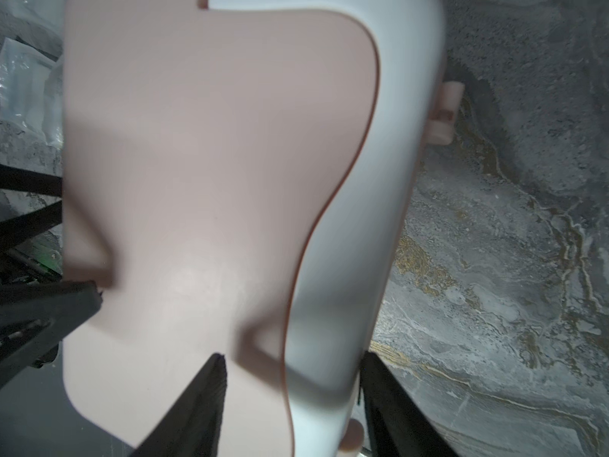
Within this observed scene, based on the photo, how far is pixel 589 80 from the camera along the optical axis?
18.4 cm

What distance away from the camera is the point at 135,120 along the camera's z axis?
9.2 cm

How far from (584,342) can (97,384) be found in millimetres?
337

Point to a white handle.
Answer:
(357, 237)

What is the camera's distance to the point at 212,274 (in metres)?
0.096

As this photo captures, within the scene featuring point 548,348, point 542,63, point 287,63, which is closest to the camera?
point 287,63

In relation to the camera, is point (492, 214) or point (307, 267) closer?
point (307, 267)

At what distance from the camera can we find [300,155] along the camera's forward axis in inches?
2.95

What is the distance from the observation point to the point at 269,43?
0.072 m

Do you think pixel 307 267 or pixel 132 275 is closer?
pixel 307 267

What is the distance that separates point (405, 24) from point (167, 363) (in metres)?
0.145

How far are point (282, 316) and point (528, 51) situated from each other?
0.247 meters

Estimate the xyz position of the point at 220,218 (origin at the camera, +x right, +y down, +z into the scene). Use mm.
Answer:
(-30, -3, 89)

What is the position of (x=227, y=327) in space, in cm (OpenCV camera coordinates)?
(-3.1, 3.6, 10.1)

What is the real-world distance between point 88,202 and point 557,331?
0.325 metres

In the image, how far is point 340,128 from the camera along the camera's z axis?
70 mm

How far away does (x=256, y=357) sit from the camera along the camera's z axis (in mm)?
99

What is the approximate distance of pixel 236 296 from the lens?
3.77 inches
